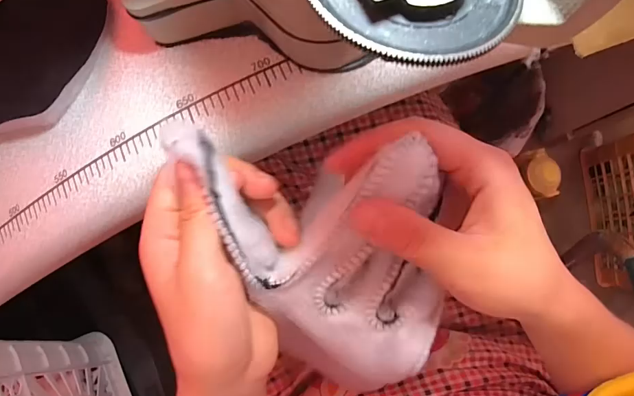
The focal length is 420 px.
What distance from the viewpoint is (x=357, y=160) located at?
18.7 centimetres

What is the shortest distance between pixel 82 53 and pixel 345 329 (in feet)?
0.773

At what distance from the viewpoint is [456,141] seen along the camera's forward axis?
0.176 m

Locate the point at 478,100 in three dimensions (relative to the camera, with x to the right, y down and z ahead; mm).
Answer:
(333, -214, 829)

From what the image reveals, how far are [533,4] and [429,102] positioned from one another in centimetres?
31.5

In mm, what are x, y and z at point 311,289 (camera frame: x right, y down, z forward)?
(-3, 42, 194)

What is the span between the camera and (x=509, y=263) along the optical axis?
0.550 feet

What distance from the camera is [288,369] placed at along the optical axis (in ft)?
1.250

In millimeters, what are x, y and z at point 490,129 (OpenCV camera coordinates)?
(375, -160, 867)

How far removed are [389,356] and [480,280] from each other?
67 millimetres

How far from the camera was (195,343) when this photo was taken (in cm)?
17.3

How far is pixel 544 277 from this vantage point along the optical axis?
0.560 ft

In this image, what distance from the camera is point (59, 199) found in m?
0.246

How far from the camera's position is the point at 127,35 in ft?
0.822

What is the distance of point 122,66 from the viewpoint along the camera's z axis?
0.251 m
